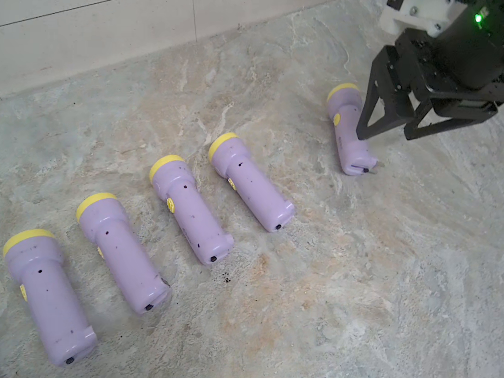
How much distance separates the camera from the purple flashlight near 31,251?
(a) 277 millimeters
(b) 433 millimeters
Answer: a
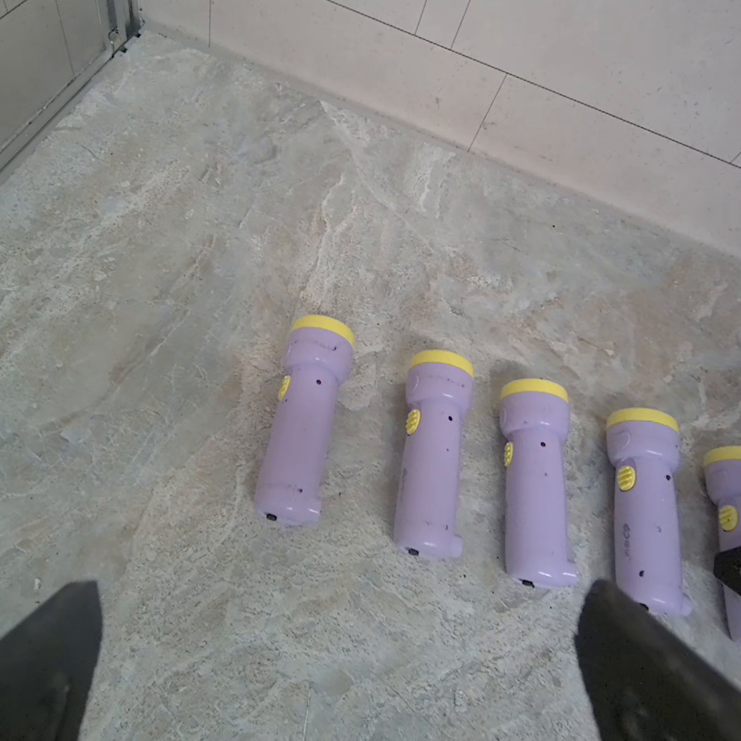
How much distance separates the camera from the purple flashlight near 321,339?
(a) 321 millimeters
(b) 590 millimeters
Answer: a
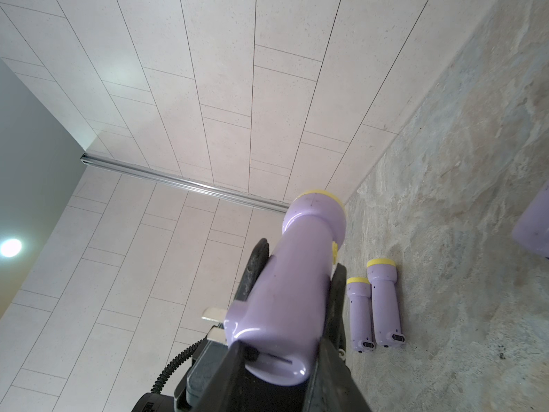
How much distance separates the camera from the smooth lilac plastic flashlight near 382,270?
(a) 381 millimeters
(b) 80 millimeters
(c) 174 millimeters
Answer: a
